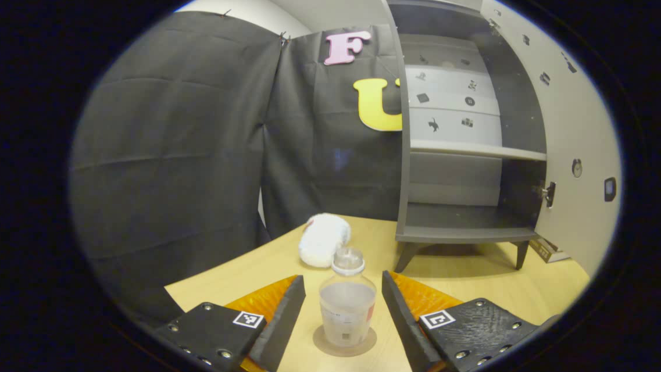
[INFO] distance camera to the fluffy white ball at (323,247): 47.0 cm.
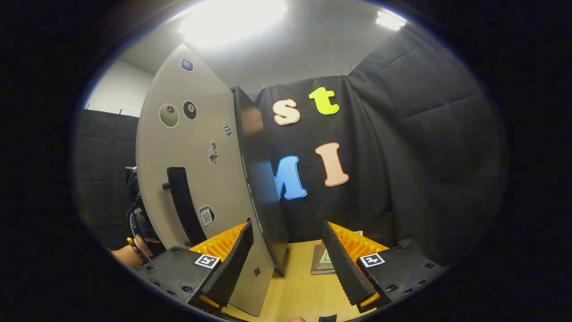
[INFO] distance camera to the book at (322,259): 44.6 cm.
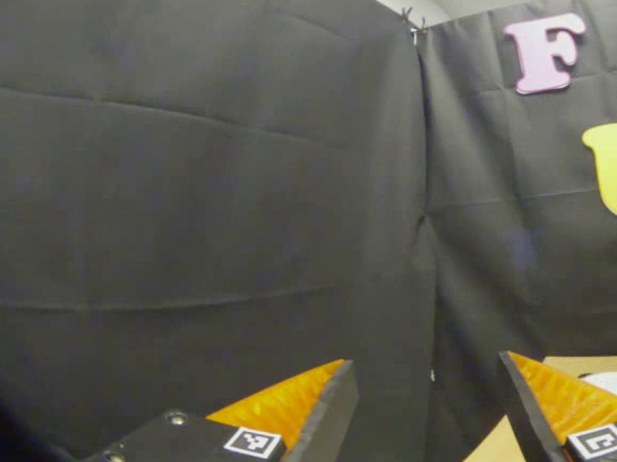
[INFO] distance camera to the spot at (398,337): 96.5 cm.
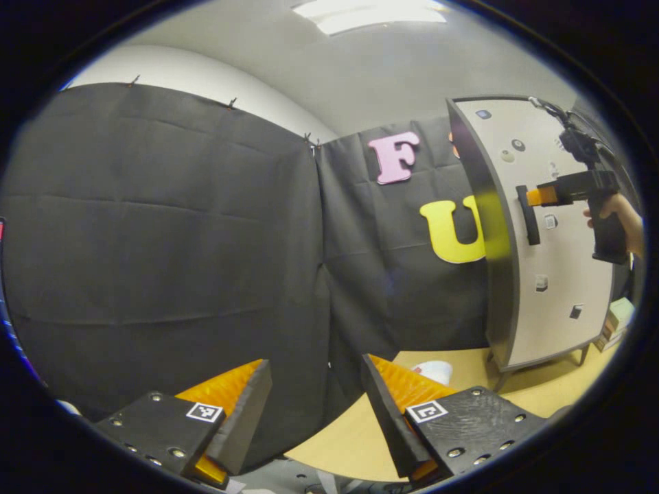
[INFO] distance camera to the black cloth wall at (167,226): 55.0 cm.
